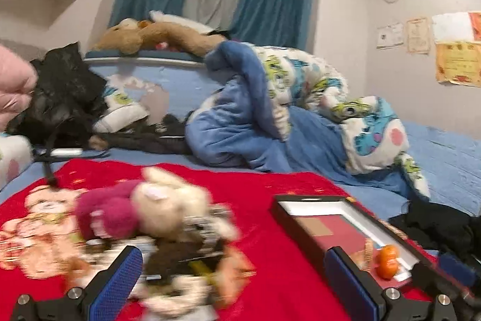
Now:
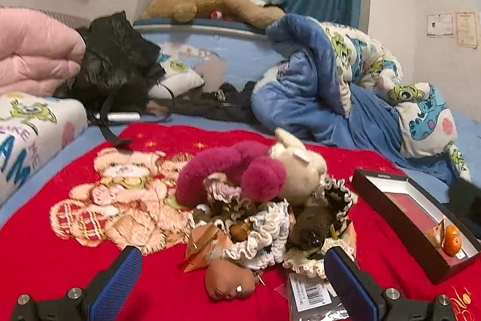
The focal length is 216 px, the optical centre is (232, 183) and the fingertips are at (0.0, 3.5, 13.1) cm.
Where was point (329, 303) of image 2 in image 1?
out of view
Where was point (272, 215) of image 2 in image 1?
[114, 251]
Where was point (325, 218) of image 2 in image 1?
[185, 254]
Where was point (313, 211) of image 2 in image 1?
[173, 248]
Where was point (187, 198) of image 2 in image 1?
[83, 233]
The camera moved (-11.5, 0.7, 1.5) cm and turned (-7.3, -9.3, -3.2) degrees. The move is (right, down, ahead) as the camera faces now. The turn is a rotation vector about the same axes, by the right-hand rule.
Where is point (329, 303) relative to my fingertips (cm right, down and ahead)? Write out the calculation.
Same point in image 1: out of view, so can't triangulate
Depth by eye ~ 15.1 cm
Right of the camera ~ 8.3 cm
Down from the camera ~ 10.3 cm
From the fingertips = (right, down, depth) - fingertips = (8.3, 10.3, 15.1) - (0.0, 3.5, 13.1) = (8.3, 6.8, 2.0) cm
Would closing now pinch that exact spot? no
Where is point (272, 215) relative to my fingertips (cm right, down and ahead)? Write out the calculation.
Same point in image 1: (114, 251)
Lens distortion: too large to triangulate
Depth by eye ~ 17.7 cm
Right of the camera = (x - centre x) * depth / focal length = (272 - 232) * 17.7 / 216 = 3.3 cm
Down from the camera = (y - centre y) * depth / focal length = (215 - 183) * 17.7 / 216 = 2.6 cm
From the fingertips = (right, down, depth) - fingertips = (3.3, 2.6, 17.7) - (0.0, 3.5, 13.1) = (3.3, -0.9, 4.6) cm
Would closing now pinch that exact spot? no
